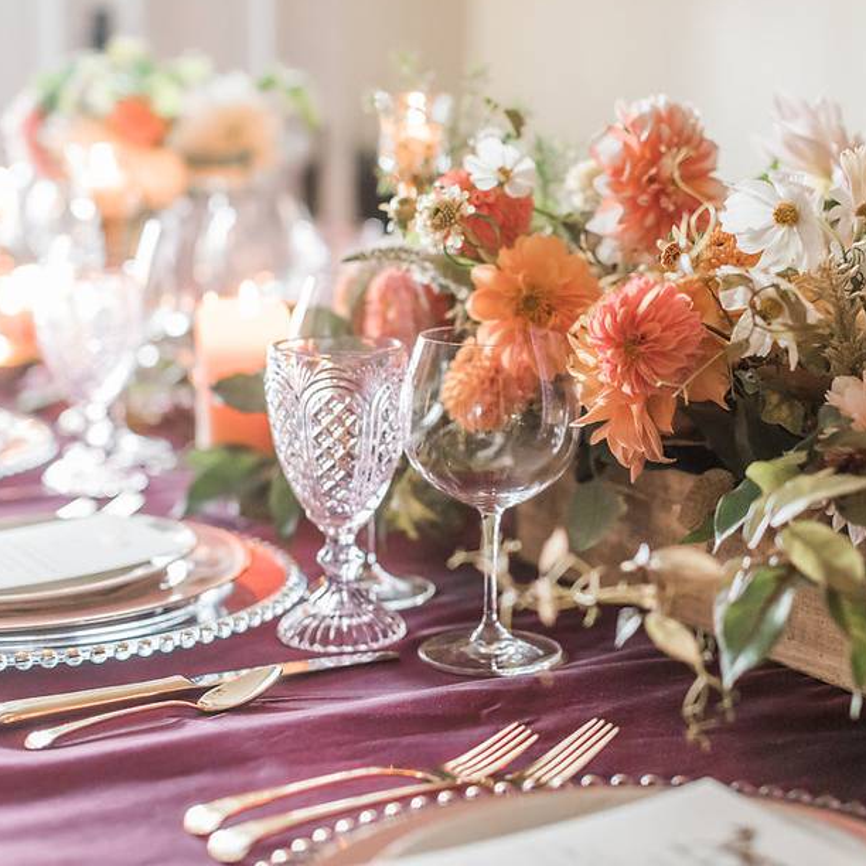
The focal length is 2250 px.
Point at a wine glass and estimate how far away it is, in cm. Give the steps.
Location: (491, 464)
Endpoints: (488, 345), (491, 674)
Apparent span = √((491 - 488)² + (674 - 345)²) = 329 px
True span ≈ 18.7 cm
Distance = focal length × true span / apparent span = 2250 × 18.7 / 329 = 127.9 cm
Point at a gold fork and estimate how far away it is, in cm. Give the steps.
Location: (268, 795)
Endpoints: (183, 818), (534, 736)
Apparent span = √((534 - 183)² + (818 - 736)²) = 360 px
True span ≈ 17.9 cm
Distance = focal length × true span / apparent span = 2250 × 17.9 / 360 = 111.9 cm
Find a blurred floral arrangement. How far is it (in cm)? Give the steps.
Location: (154, 120)
Endpoints: (2, 120), (316, 120)
Apparent span = 316 - 2 = 314 px
True span ≈ 37.0 cm
Distance = focal length × true span / apparent span = 2250 × 37.0 / 314 = 265.1 cm
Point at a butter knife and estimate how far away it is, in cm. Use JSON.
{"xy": [159, 686], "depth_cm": 123.6}
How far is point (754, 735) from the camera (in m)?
1.194
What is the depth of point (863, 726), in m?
1.209
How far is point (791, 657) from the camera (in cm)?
128.7
